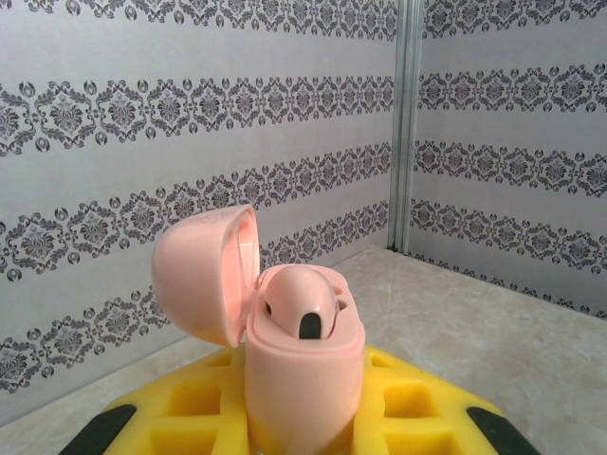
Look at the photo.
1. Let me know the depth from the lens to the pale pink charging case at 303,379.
Approx. 5.5cm.
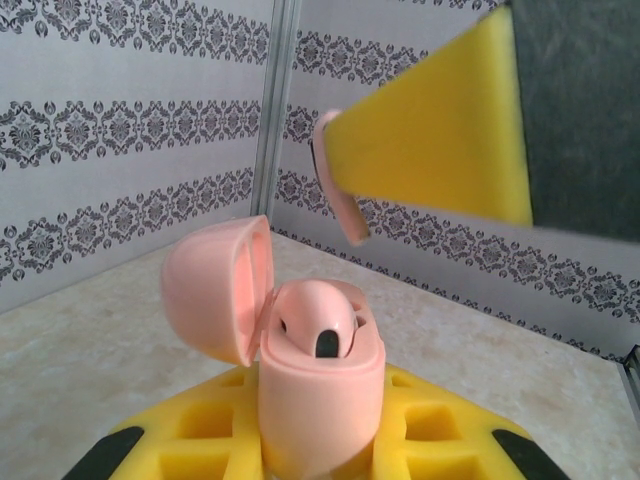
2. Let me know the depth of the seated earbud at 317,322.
Approx. 5.9cm.
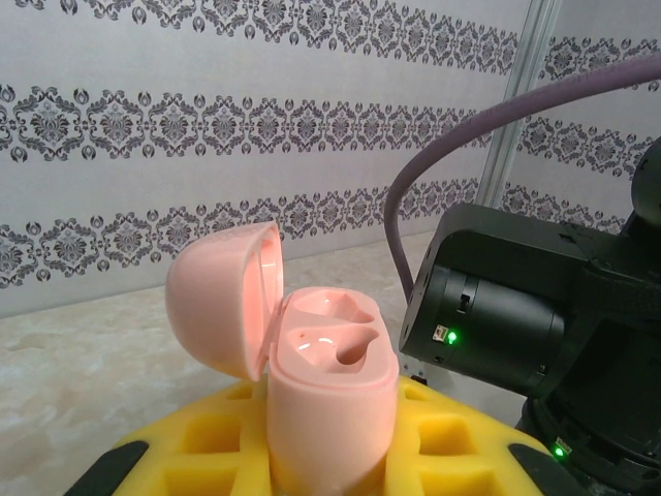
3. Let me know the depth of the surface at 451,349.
Approx. 15.8cm.
